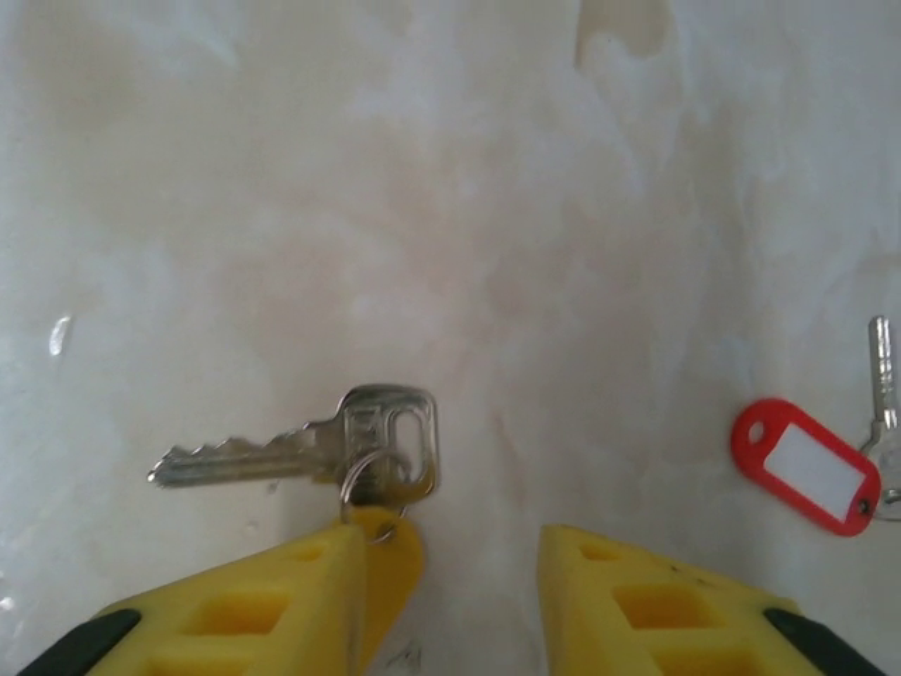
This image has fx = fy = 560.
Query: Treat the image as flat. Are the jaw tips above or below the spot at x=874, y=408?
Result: below
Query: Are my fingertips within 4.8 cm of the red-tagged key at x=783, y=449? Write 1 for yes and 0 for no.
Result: 0
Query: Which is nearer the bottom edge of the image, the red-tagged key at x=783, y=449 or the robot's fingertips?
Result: the robot's fingertips
